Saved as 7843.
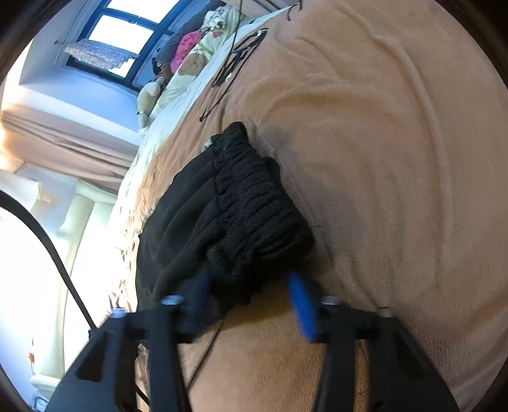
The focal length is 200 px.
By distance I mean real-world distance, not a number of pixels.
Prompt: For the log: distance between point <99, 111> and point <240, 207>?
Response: ~173.7 cm

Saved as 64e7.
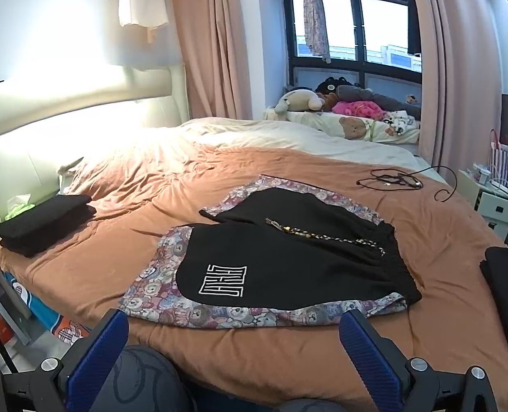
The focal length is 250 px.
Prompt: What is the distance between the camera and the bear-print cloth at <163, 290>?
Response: ~34.1 cm

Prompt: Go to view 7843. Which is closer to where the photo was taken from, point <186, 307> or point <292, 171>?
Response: point <186, 307>

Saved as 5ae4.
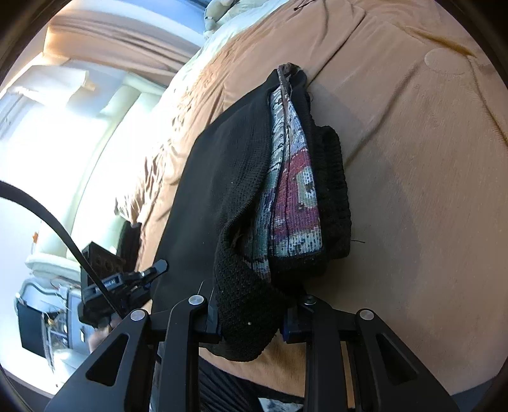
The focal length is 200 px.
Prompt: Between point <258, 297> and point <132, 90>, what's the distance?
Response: ~200.9 cm

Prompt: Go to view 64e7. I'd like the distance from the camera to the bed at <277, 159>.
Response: ~97.5 cm

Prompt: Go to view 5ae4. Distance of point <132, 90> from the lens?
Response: ~131.6 cm

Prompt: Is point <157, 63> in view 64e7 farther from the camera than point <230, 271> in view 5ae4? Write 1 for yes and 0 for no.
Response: 1

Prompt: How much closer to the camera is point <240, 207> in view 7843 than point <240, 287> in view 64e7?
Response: 22.5 cm

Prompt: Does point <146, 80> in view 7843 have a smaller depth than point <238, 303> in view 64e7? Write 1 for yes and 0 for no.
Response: 0

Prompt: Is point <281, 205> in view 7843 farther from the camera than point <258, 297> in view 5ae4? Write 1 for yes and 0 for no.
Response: 1

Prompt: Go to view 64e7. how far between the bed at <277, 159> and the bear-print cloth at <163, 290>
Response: ~73.0 cm

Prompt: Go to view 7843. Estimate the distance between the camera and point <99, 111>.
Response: ~109.2 cm

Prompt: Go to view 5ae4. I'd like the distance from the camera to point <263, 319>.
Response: ~7.6 cm

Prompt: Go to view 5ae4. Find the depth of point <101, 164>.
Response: ~113.1 cm

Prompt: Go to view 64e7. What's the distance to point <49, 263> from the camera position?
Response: ~42.8 cm

